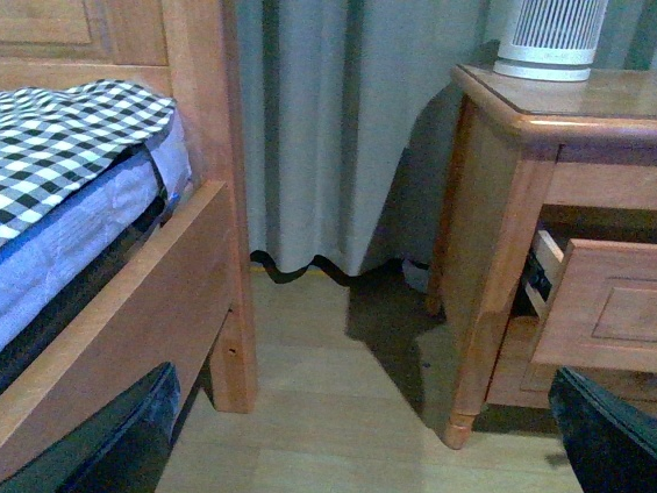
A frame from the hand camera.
Could you work out how far sideways the hand needs to shift to line up with the checked cover at (43, 151) in inches? A rough figure will do. -> left by 8
left or right to line up w/ the nightstand at (495, 233)? -> right
Still short of the checked cover at (43, 151) after the jaws advance 7.7 inches straight ahead? -> Yes.
